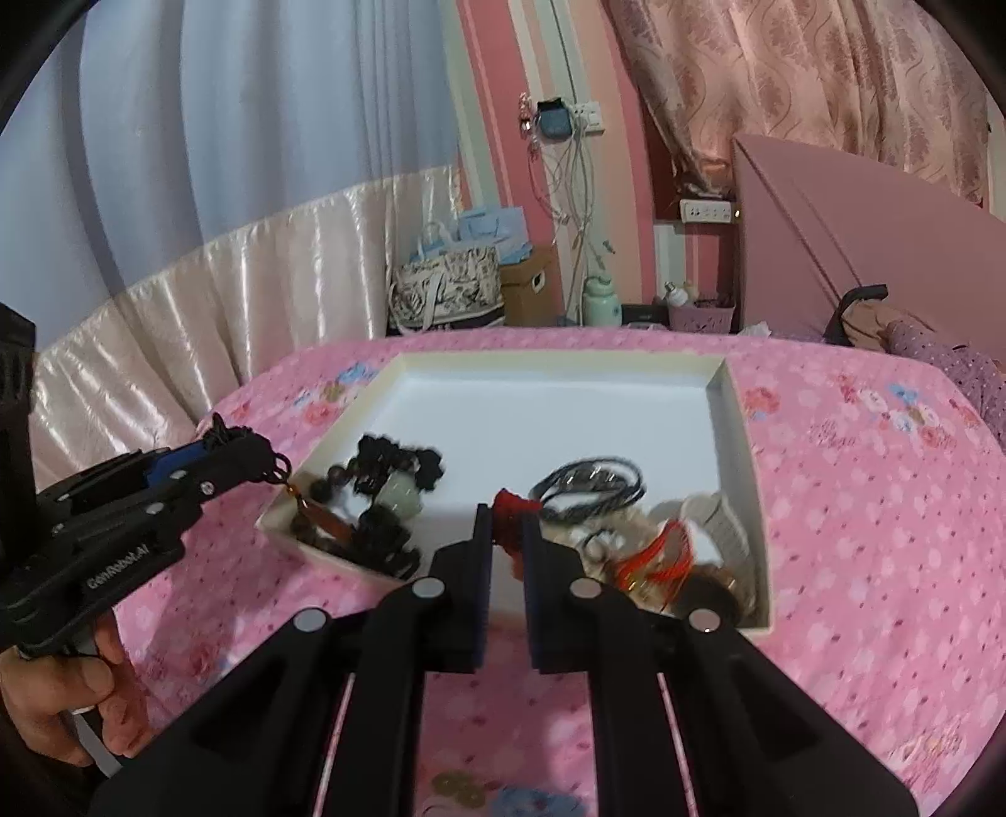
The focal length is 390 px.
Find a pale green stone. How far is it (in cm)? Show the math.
Pixel: (403, 494)
Endpoints: (385, 483), (421, 510)
Span in pixels = sqrt((421 - 385)**2 + (510 - 483)**2) = 45 px
Real span ~ 3.1 cm
Depth = focal length * real span / span in pixels = 390 * 3.1 / 45 = 26.9 cm
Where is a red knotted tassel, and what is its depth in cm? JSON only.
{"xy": [513, 506], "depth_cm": 12.4}
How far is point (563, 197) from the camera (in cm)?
95.4
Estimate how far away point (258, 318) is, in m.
0.523
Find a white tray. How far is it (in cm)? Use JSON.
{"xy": [554, 359], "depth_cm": 34.7}
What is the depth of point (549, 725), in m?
0.138
